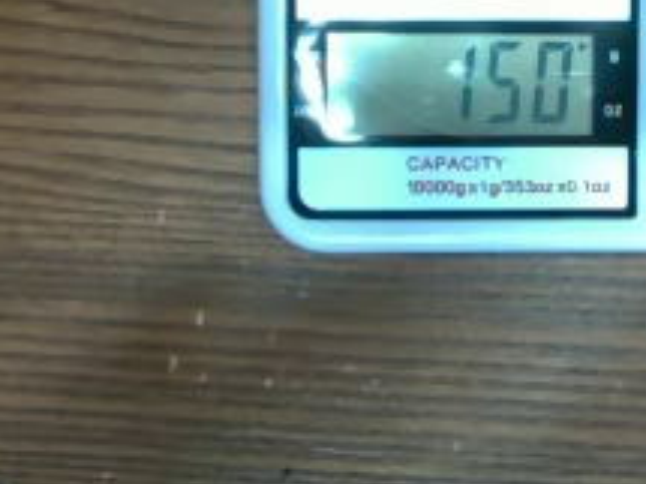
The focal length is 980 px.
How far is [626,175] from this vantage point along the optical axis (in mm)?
187

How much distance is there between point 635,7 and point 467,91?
0.121 feet

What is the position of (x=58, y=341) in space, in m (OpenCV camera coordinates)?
(-0.054, 0.020, 0.216)

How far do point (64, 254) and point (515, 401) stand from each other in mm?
100

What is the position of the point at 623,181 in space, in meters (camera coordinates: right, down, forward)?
(0.059, -0.012, 0.187)

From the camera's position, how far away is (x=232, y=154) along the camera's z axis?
211 millimetres

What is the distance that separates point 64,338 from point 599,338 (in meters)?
0.112

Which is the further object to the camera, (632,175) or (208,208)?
(208,208)

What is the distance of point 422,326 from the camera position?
0.682 feet

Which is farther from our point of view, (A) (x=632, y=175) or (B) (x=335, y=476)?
(B) (x=335, y=476)

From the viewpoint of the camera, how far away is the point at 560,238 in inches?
7.49

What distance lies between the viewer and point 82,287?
0.705 ft

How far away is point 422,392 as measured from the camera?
0.208 metres

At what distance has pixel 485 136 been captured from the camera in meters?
0.189

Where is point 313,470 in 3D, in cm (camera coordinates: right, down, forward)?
(-0.1, 4.7, 21.1)

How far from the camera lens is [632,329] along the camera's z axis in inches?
8.01

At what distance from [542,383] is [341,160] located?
0.211ft

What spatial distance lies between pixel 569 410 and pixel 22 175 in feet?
0.412

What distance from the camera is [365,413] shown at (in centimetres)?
21.0

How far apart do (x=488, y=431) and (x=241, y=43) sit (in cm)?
9.7

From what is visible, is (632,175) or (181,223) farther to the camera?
(181,223)
